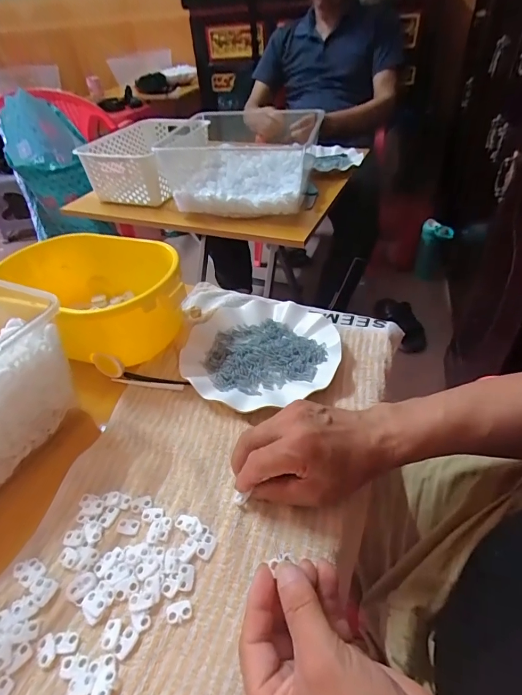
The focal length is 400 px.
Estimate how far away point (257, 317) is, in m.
0.470
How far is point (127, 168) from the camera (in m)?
0.911
